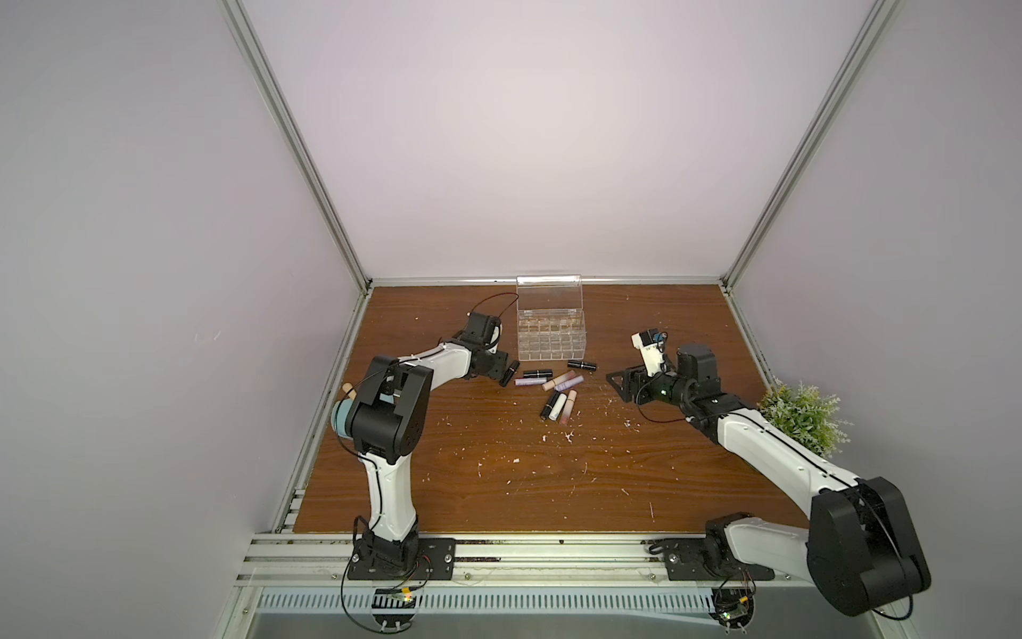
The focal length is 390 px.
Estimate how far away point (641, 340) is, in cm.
78.5
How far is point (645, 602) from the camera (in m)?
0.706
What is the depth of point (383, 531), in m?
0.633
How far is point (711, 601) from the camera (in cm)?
70.6
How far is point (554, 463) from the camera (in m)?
0.871
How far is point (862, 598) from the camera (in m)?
0.397
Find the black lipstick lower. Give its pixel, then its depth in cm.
(553, 394), 96.7 cm
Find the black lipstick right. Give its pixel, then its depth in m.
(572, 362), 1.030 m
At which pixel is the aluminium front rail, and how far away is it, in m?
(484, 560), 0.760 m
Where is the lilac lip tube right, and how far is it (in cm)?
(575, 381), 99.1 cm
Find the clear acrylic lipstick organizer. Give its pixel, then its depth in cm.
(551, 317), 108.3 cm
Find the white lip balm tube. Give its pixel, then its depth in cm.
(559, 401), 95.3 cm
